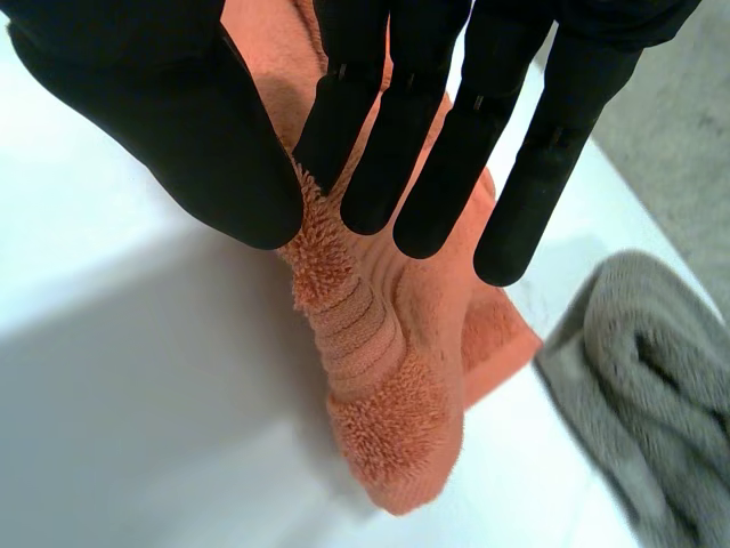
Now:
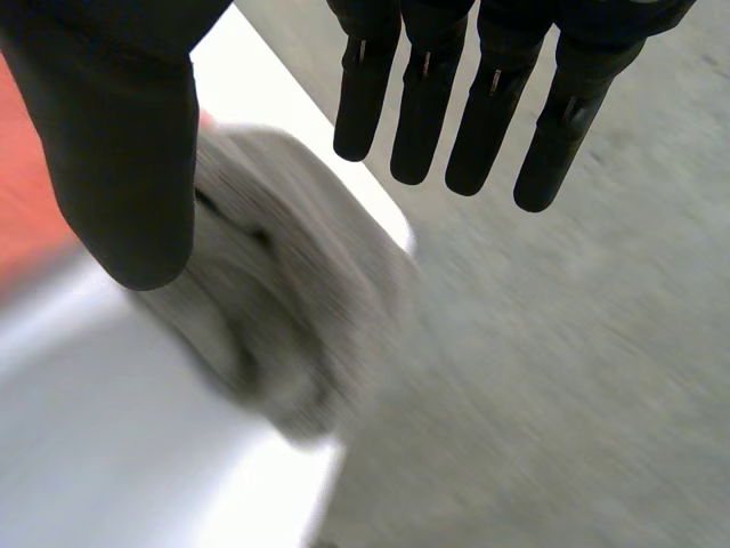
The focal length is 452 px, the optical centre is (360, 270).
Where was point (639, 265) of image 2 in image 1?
out of view
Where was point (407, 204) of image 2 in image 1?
[726, 295]
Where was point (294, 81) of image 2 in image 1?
[612, 164]
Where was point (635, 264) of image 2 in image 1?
out of view
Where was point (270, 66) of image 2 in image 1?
[593, 152]
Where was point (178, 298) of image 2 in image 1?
[615, 448]
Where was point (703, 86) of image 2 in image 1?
out of view
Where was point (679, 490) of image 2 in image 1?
out of view
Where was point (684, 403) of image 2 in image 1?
out of view
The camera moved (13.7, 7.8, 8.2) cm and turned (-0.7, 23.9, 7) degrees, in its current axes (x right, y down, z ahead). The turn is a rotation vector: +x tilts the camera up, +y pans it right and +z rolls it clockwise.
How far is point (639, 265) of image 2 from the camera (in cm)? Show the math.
In image 1: out of view, so can't triangulate
Depth by eye ≈ 61.6 cm
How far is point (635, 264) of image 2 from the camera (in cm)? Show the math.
In image 1: out of view, so can't triangulate
Depth by eye ≈ 61.6 cm
